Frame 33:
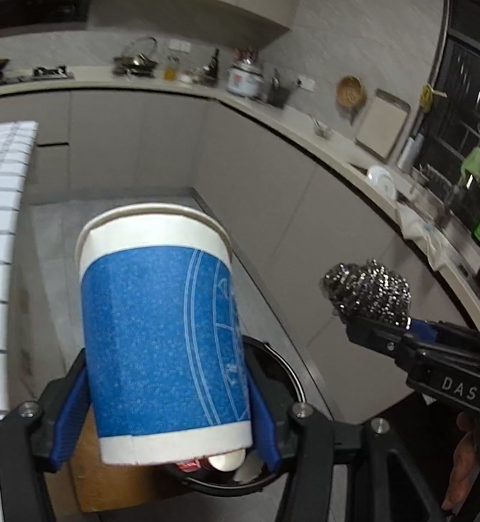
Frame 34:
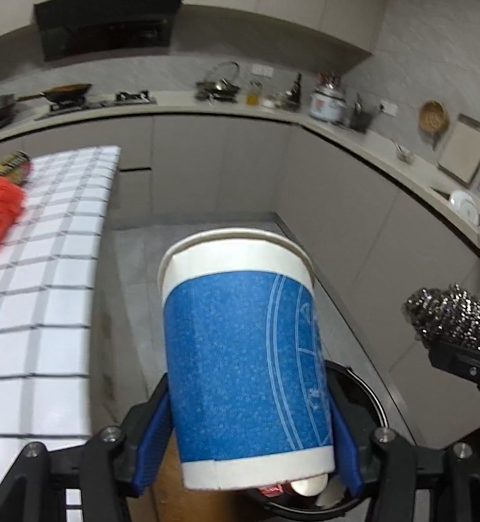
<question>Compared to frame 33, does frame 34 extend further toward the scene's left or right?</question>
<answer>left</answer>
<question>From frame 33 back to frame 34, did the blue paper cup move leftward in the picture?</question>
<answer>no</answer>
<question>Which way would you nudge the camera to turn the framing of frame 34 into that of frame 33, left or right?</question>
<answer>right</answer>
